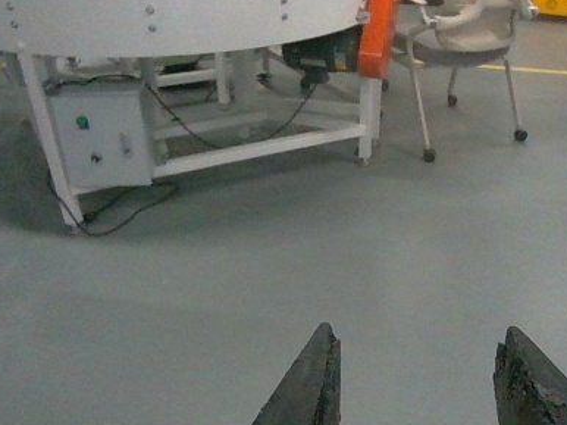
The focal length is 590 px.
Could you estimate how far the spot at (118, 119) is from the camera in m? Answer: 1.87 m
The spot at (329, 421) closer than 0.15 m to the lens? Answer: Yep
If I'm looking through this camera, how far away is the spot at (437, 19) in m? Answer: 2.18 m
